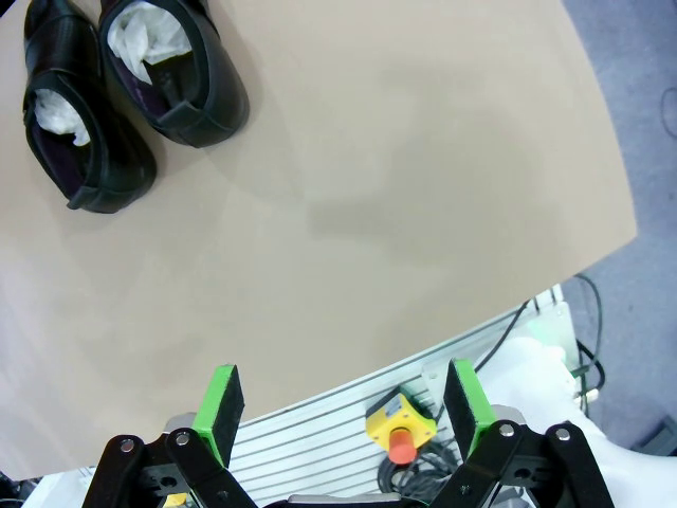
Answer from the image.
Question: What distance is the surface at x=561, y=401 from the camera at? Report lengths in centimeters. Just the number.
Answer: 39.0

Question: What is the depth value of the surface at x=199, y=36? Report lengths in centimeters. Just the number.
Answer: 22.6

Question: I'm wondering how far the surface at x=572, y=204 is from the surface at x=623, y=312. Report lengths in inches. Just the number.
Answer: 55.5

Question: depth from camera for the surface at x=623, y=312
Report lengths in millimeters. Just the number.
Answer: 1301

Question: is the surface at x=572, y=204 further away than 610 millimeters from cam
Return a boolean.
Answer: false

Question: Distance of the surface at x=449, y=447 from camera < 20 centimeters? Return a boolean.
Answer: false

